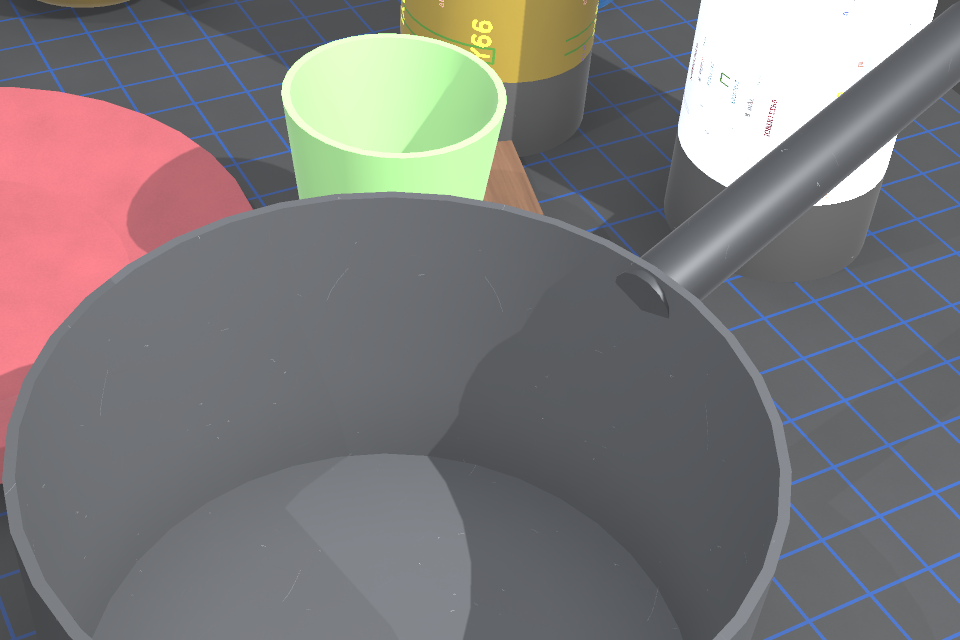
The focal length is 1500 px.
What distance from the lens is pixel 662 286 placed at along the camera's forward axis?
43.9cm

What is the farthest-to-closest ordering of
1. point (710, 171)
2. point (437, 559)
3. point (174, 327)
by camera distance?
1. point (710, 171)
2. point (437, 559)
3. point (174, 327)

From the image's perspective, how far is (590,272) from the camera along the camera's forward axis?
0.457 m

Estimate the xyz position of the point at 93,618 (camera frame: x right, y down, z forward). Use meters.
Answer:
(-0.119, 0.092, 0.463)

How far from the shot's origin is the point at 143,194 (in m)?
0.623

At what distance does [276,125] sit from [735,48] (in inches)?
8.75

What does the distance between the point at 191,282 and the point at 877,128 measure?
22.3cm

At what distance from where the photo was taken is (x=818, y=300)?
0.616m

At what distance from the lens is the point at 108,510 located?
0.458 meters

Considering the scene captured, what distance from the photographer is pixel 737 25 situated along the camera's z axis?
22.15 inches

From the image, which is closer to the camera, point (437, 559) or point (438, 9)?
point (437, 559)

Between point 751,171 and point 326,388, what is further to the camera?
point 326,388

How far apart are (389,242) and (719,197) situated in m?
0.103

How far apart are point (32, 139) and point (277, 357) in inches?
8.67

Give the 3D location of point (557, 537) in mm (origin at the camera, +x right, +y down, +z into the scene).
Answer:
(26, 74, 507)

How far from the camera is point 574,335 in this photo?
475mm

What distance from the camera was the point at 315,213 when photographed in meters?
0.457

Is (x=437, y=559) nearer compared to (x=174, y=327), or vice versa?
(x=174, y=327)

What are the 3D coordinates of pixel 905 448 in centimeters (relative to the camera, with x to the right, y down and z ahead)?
(15.8, 4.8, 55.6)

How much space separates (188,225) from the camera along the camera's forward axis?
1.990ft

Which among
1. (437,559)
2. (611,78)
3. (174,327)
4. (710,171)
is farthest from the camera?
(611,78)

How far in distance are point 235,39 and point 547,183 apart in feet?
0.600

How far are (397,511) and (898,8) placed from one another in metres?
0.255
